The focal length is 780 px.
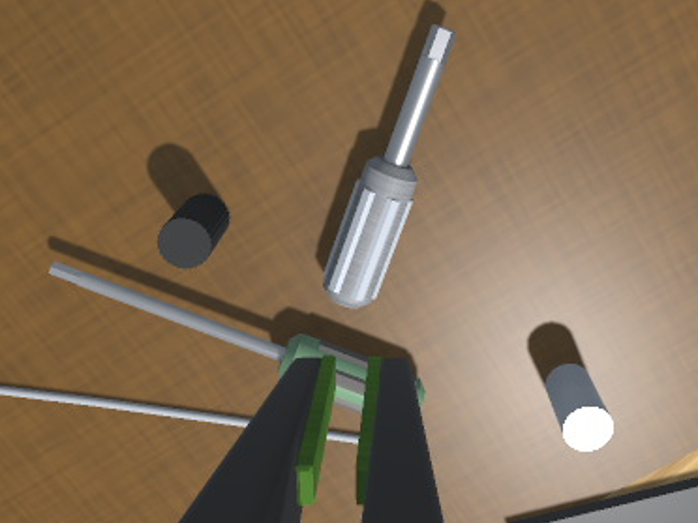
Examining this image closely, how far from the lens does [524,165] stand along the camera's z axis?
0.261 metres

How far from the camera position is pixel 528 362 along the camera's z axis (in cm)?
28.6

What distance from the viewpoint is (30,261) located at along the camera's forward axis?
28.2cm

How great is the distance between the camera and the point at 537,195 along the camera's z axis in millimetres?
264

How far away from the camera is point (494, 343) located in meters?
0.284

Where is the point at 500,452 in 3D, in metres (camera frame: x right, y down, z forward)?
(0.059, 0.074, 0.300)

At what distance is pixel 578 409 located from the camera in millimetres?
257

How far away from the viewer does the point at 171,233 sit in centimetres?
24.4

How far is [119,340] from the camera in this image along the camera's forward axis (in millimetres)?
291

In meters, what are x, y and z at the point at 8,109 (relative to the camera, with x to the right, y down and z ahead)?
(-0.111, -0.050, 0.264)
